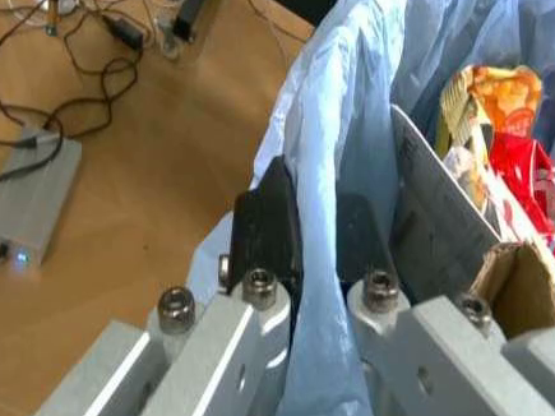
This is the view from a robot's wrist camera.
Point (185, 74) appears at a camera distance of 1.336 meters.
In this image, the depth of point (24, 139) is roughly 0.907 meters.
Of point (251, 142) and point (157, 202), the more remote from the camera is point (251, 142).
